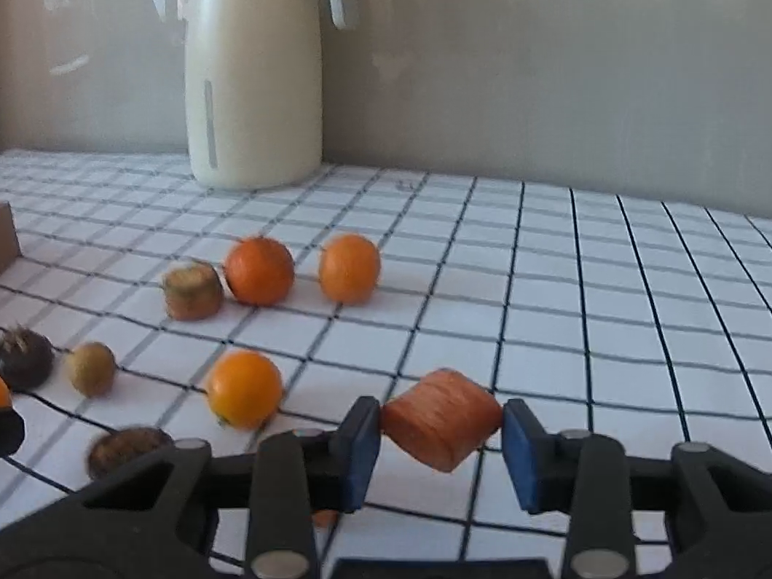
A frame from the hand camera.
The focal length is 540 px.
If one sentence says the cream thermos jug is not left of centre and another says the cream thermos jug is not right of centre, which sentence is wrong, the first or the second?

The first.

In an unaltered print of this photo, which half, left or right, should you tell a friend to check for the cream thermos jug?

Left.

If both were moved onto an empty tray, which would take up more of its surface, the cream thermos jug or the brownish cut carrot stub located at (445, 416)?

The cream thermos jug.

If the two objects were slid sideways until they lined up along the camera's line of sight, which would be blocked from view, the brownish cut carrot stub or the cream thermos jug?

The cream thermos jug.

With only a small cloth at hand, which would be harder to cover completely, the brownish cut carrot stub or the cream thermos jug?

The cream thermos jug.

